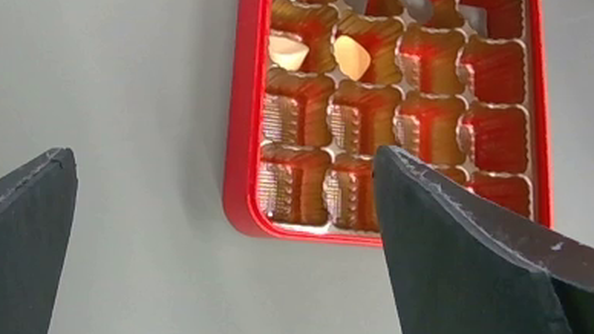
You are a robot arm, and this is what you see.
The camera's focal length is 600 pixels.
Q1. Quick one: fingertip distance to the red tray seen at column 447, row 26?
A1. around 29.2 cm

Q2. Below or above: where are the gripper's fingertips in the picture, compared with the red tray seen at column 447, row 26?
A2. below

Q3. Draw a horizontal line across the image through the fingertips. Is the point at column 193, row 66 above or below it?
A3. above

